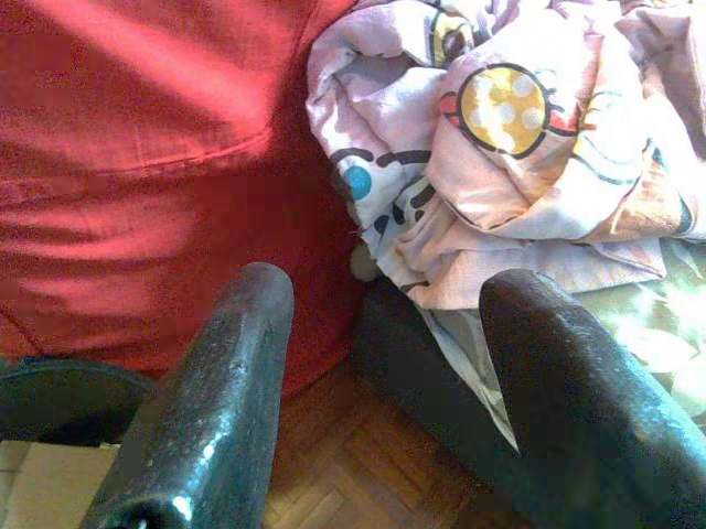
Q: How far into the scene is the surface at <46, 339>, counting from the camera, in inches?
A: 15
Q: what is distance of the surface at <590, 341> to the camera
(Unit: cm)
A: 7
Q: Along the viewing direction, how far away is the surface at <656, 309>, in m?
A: 0.32
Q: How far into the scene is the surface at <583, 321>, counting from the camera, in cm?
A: 7
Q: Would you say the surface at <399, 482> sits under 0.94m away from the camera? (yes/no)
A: yes
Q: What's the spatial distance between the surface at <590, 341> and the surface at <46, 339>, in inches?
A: 17
